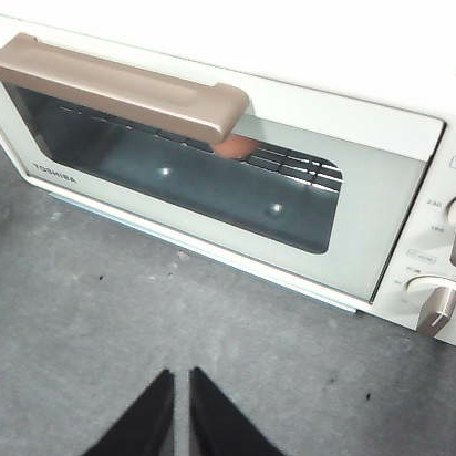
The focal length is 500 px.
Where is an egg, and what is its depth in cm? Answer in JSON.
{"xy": [234, 147], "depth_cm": 26.7}
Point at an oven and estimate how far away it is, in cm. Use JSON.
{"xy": [369, 209], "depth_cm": 25.0}
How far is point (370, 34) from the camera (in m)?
0.206
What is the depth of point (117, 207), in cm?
40.7
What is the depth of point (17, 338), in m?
0.387
